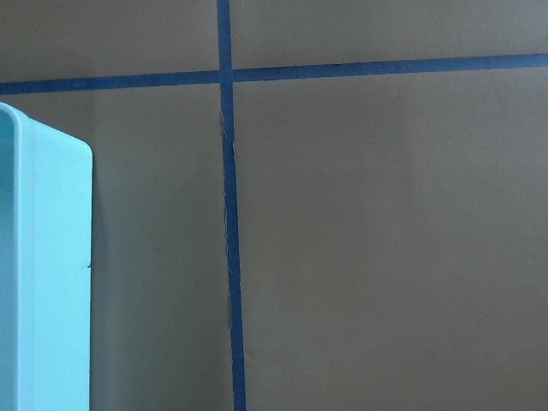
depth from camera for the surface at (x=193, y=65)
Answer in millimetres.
324 mm
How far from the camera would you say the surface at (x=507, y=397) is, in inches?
12.7 in
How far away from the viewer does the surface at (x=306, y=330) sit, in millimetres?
326 mm
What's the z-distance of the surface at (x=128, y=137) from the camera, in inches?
12.9 in
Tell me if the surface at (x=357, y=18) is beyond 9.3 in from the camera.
yes
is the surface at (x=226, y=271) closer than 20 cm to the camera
no
